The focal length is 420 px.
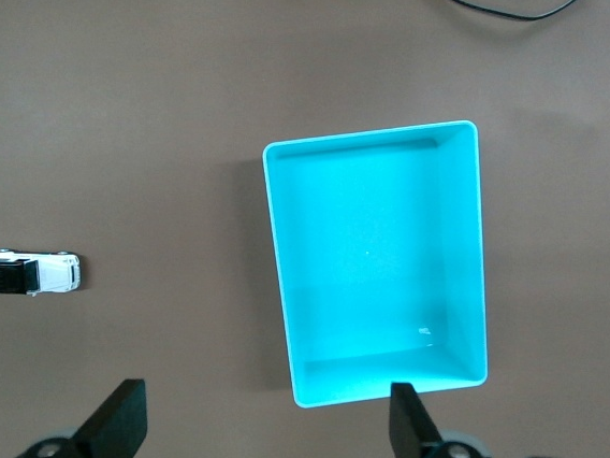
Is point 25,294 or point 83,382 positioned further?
point 83,382

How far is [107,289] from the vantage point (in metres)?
0.575

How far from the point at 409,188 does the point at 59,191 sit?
0.476 meters

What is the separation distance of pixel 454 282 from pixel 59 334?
0.561 metres

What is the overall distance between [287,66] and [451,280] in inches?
14.35

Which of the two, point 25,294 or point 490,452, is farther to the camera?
point 490,452

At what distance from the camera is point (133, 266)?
572 millimetres

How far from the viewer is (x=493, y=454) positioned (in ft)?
2.089

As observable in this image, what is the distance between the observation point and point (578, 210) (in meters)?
0.591

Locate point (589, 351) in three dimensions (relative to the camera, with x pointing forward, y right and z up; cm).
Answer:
(62.1, 42.7, -18.3)

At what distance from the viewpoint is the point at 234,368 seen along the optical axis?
0.599 meters

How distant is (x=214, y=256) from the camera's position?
575 mm

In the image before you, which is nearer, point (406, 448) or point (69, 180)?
point (406, 448)

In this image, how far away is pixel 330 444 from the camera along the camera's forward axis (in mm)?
622

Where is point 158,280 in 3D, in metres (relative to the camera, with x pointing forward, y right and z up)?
(0.576, -0.205, -0.072)

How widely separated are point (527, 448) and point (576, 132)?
1.572 feet

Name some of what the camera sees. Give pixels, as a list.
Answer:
- bin [372, 140]

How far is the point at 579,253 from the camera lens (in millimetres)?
599
